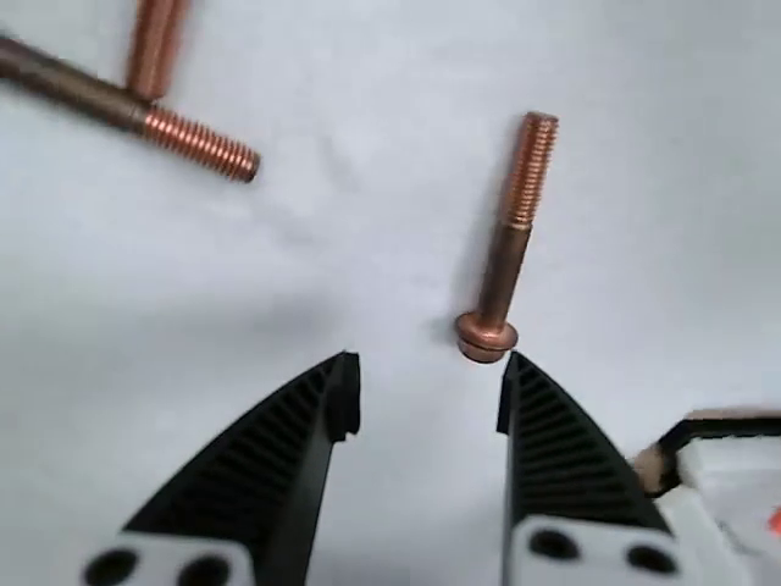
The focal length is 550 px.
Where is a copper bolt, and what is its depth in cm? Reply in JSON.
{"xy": [508, 238], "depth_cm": 16.0}
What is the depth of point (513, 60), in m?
0.143
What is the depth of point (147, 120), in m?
0.126
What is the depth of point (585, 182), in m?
0.164
